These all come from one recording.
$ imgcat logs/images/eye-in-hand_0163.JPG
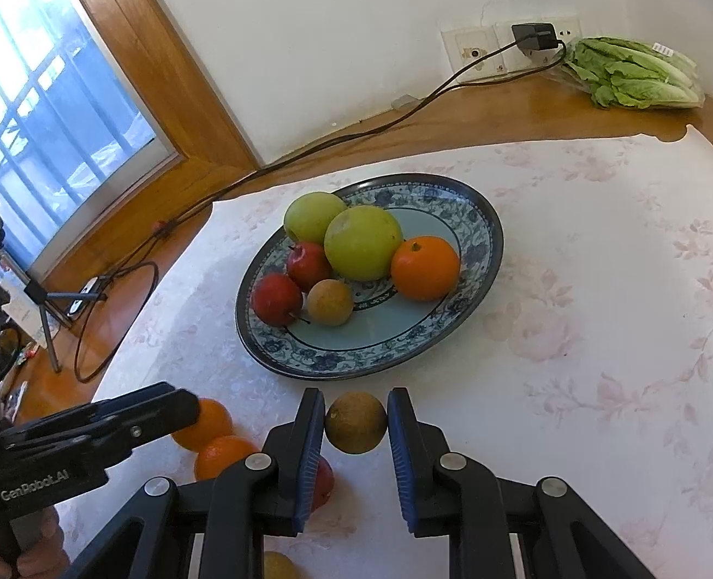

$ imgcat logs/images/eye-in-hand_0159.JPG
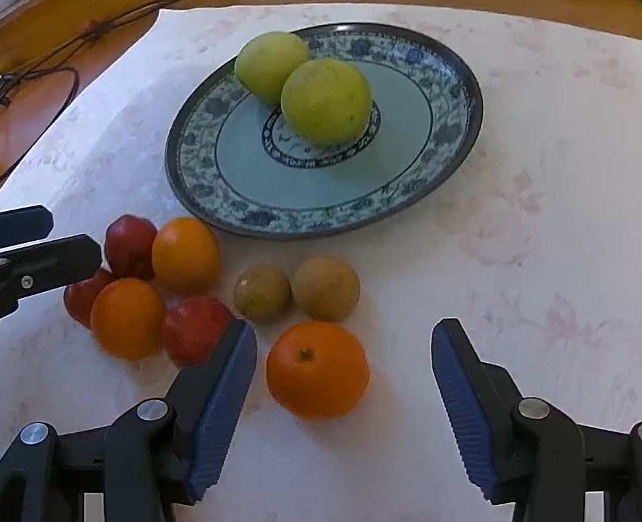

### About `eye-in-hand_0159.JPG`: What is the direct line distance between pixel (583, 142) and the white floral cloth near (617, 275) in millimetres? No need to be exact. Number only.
81

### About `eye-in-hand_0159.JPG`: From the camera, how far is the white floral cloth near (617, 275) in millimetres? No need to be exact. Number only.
149

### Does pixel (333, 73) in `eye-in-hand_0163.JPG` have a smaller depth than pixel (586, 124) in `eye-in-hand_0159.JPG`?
nope

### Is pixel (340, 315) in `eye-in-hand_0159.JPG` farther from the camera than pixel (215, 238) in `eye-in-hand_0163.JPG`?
nope

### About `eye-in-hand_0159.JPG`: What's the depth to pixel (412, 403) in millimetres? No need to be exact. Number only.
148

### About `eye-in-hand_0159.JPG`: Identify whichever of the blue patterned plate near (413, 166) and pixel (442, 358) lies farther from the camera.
blue patterned plate near (413, 166)

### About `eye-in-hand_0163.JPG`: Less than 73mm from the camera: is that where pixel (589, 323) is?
nope

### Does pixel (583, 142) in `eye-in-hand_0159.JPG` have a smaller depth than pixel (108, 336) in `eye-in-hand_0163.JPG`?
yep

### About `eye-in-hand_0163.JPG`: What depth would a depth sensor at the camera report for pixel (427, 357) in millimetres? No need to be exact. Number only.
162

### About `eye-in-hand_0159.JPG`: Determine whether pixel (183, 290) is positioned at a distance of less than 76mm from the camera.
nope

